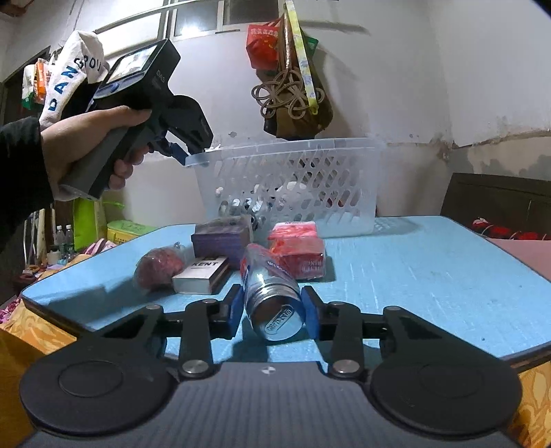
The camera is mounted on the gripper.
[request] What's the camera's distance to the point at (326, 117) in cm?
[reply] Around 93.2 centimetres
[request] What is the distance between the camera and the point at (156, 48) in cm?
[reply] Around 19.8 centimetres
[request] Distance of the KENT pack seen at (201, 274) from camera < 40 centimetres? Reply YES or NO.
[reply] YES
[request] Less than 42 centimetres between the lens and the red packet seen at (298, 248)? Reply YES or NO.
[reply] YES
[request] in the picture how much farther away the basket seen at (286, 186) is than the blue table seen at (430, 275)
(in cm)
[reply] Around 12.3 centimetres
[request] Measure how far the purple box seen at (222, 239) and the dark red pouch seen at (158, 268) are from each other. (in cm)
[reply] Around 6.9 centimetres
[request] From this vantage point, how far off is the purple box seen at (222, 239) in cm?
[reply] Around 24.7 centimetres
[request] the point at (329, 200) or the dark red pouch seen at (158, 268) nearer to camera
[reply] The dark red pouch seen at (158, 268)
